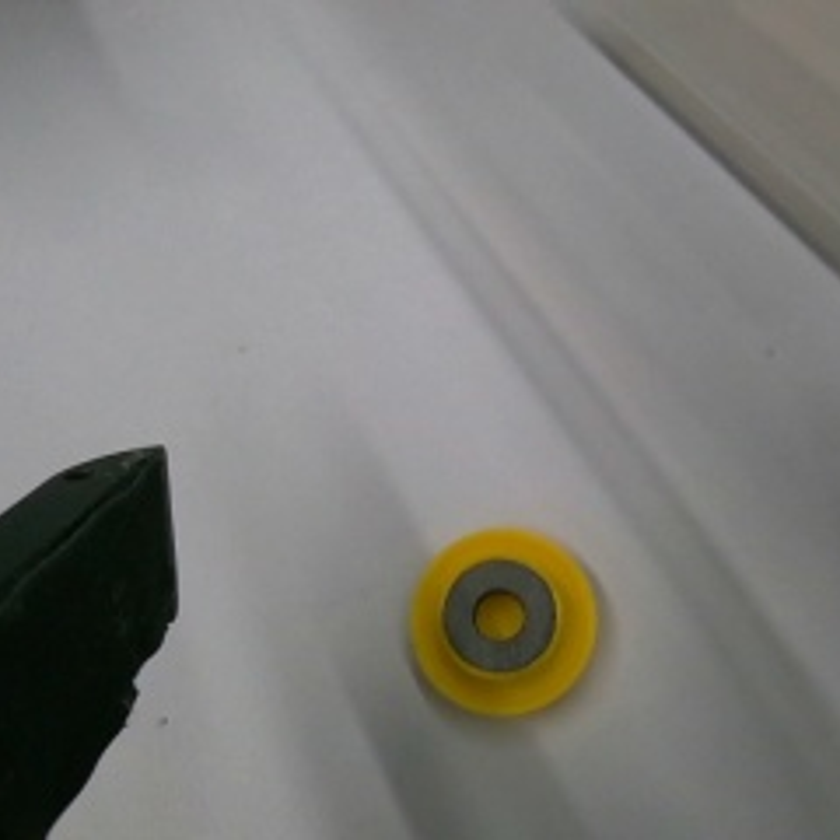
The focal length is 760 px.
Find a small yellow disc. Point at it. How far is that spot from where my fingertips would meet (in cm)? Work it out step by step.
Where the fingertips would meet: at (507, 464), depth ~ 11.2 cm
Small yellow disc: at (491, 691), depth ~ 11.8 cm
Forward = object depth - fingertip depth = 11.8 - 11.2 = 0.6 cm
Right of the fingertips ~ -0.2 cm
Down from the fingertips ~ 3.6 cm
Distance = sqrt(forward**2 + right**2 + down**2) = sqrt(0.6**2 + (-0.2)**2 + 3.6**2) = 3.7 cm
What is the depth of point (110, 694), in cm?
7.4
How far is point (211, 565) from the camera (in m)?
0.14
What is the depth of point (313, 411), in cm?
15.2
